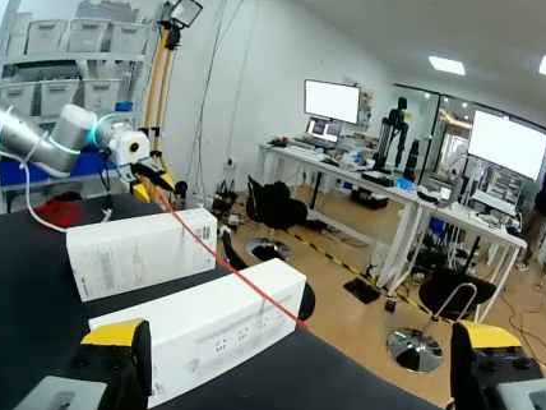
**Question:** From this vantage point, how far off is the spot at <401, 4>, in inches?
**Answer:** 82.5 inches

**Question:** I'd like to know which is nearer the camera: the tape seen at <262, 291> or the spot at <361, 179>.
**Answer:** The tape seen at <262, 291>

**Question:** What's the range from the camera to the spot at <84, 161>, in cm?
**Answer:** 148.6 centimeters

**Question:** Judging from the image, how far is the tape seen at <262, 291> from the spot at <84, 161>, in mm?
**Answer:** 1782 millimeters

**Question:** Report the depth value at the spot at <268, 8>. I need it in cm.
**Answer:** 258.0 centimeters

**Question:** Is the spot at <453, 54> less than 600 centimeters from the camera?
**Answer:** Yes

